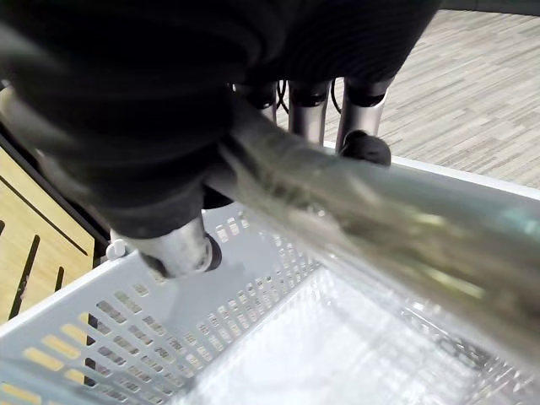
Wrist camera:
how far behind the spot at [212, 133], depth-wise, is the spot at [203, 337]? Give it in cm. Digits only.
20.0

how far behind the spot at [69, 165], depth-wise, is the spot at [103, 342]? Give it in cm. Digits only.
14.2

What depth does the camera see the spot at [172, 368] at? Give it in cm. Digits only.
24.8

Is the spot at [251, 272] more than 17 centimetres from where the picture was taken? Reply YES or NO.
YES

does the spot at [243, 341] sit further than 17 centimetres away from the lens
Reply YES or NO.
YES

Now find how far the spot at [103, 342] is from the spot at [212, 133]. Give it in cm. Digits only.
21.3

